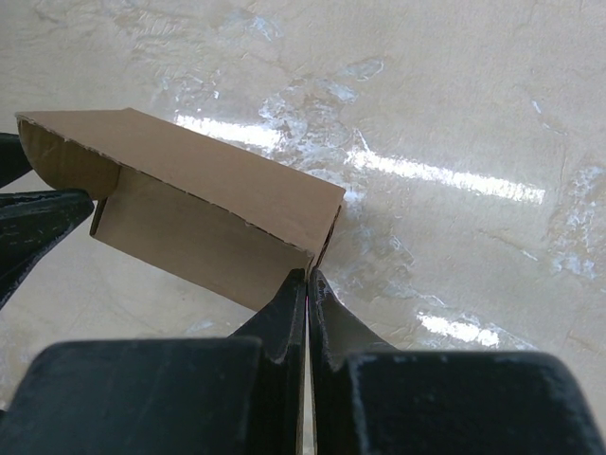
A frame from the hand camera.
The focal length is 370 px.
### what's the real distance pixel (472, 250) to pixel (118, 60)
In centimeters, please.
29.4 centimeters

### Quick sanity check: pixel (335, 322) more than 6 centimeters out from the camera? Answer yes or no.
yes

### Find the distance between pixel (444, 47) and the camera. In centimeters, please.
24.7 centimeters

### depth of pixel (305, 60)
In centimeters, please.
26.0 centimeters

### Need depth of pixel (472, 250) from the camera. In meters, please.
0.257 meters

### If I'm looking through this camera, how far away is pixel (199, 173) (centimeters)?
13.4 centimeters

